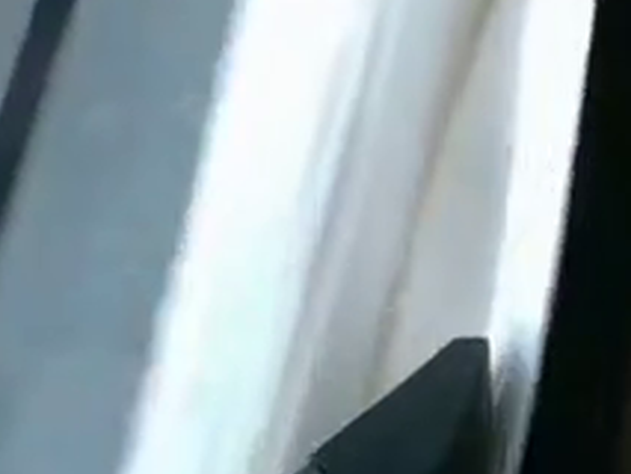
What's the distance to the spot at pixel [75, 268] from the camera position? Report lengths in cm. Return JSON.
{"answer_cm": 146.9}
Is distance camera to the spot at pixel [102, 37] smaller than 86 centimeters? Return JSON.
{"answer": false}
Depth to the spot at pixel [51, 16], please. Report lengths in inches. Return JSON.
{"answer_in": 62.1}
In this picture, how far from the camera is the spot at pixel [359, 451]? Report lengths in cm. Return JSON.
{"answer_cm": 7.7}
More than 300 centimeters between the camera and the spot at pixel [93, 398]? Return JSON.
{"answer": false}
